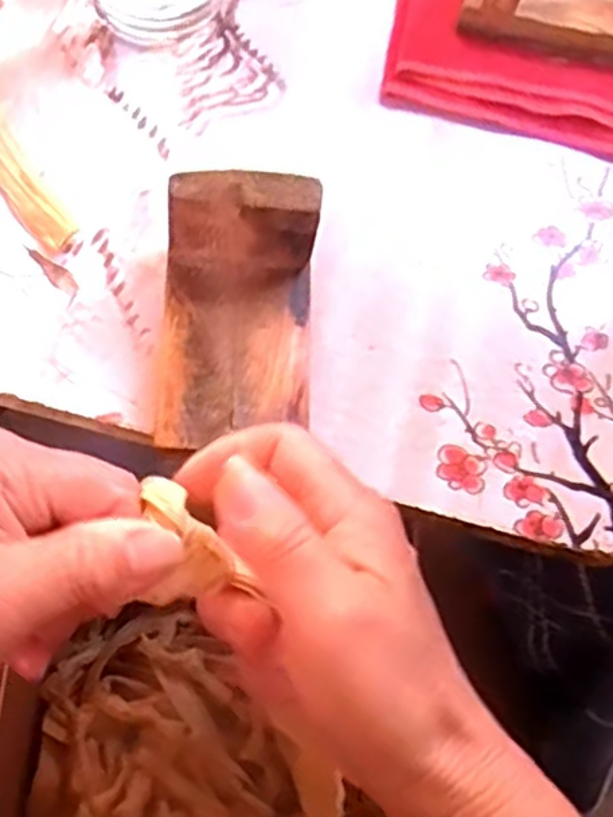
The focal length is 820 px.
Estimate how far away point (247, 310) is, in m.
0.308
